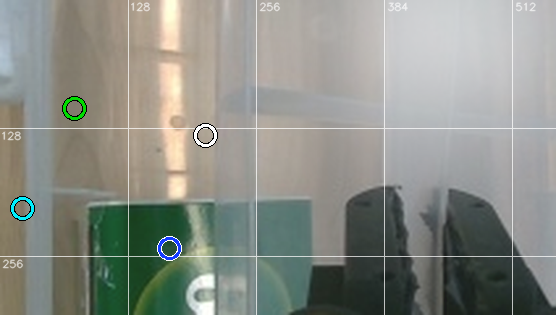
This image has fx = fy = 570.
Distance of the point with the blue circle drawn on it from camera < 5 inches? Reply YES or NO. NO
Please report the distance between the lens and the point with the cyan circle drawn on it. 9.6 inches
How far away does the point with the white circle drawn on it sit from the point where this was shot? 11.0 inches
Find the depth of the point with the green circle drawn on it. 10.2 inches
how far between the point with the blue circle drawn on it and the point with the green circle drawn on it 4.0 inches
